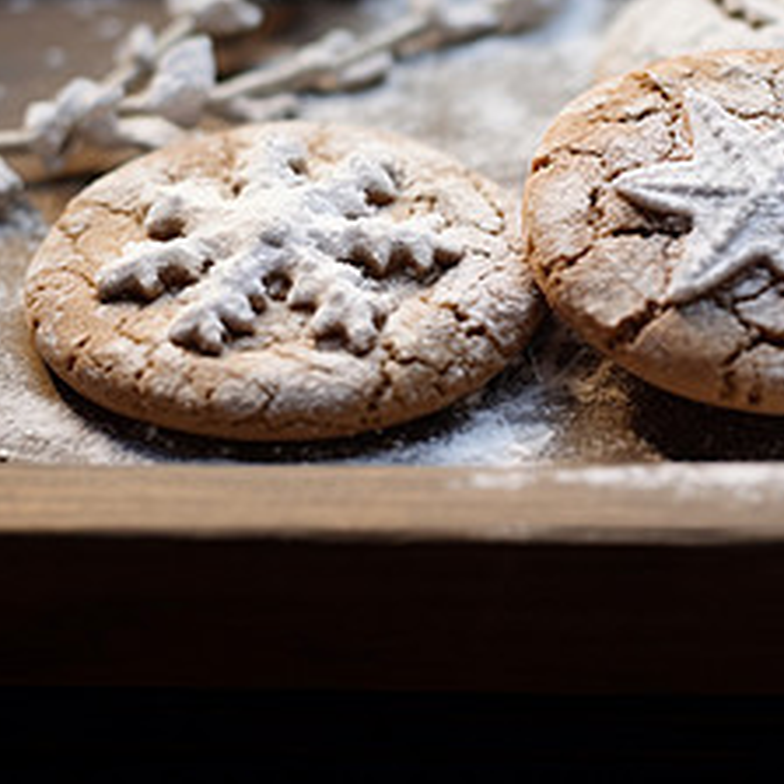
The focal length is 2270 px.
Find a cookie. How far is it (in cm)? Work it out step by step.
Position in the image: (281, 285)
Opposite edges: (26, 295), (526, 274)
Span in the image = sqrt((526 - 26)^2 + (295 - 274)^2) = 500 px
True span ≈ 5.6 cm
Distance = focal length * true span / span in the image = 2270 * 5.6 / 500 = 25.4 cm
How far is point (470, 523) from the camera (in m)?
0.23
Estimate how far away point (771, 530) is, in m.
0.23
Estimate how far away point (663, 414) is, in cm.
25.6
